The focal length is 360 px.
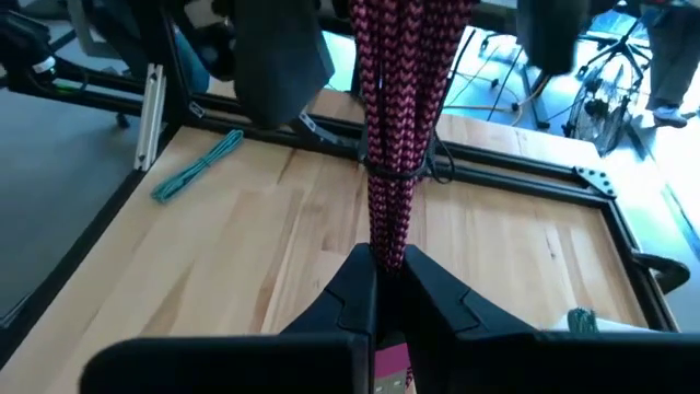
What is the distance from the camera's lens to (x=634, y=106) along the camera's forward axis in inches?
100.50

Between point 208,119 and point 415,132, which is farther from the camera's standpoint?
point 208,119

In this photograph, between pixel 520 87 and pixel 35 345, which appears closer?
pixel 35 345

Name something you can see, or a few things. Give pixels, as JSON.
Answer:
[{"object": "bundled magenta-and-black braided USB cable", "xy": [396, 130]}]

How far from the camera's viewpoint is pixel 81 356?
1.162 ft

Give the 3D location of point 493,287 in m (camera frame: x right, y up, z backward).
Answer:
(0.185, -0.121, -0.477)

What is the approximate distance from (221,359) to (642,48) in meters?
3.63

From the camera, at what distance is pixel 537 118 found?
7.302ft

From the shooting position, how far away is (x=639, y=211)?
189.8 centimetres

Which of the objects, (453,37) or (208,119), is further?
(208,119)

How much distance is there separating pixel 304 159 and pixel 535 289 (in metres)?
0.39

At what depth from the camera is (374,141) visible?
7.6 cm

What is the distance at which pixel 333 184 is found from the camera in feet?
1.81

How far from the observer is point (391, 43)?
63 millimetres

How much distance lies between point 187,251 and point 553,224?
0.54 m

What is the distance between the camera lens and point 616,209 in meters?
0.58

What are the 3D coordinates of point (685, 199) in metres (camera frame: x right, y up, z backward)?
(1.890, -0.013, -2.021)
